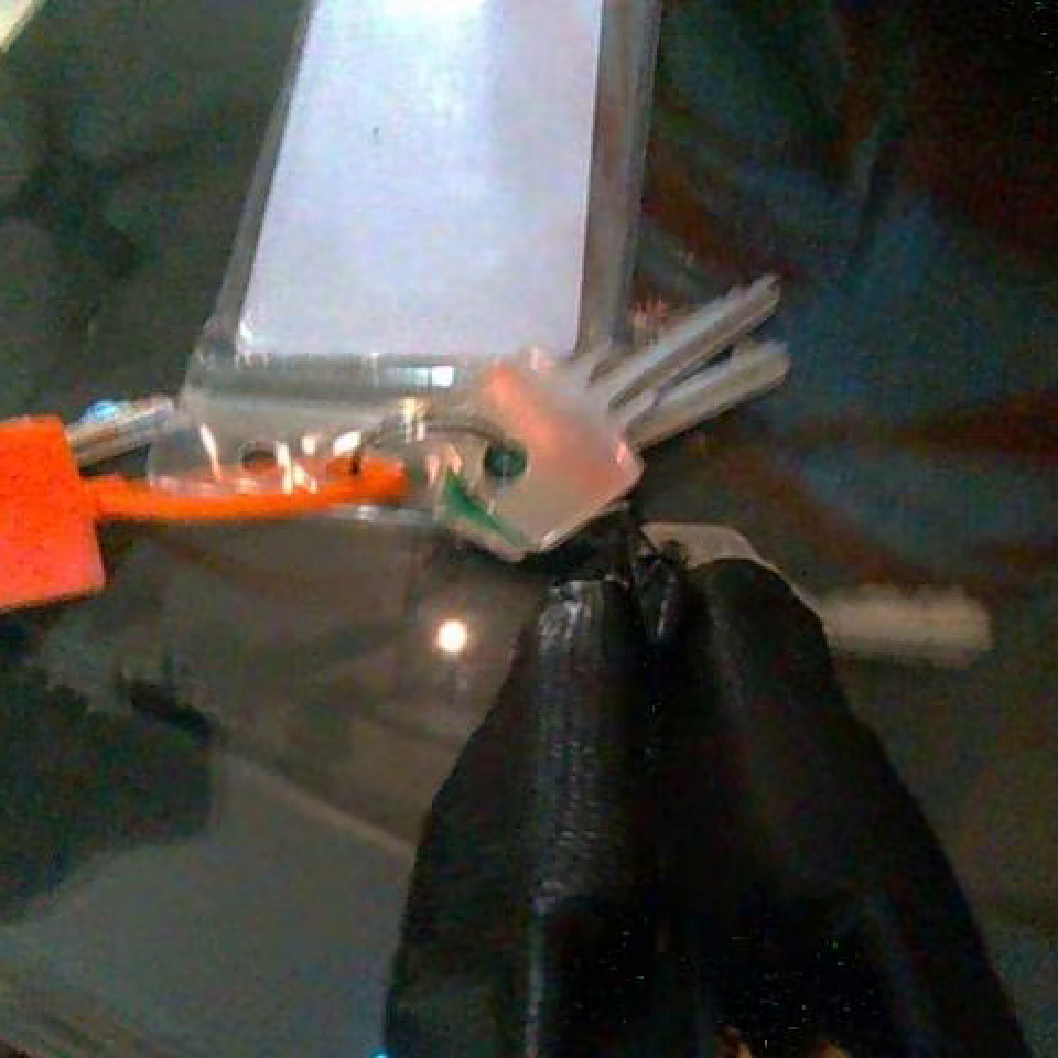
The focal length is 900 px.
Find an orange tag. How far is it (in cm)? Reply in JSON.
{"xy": [31, 508], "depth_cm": 11.6}
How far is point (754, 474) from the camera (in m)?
0.114
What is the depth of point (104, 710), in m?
0.116
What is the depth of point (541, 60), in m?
0.139
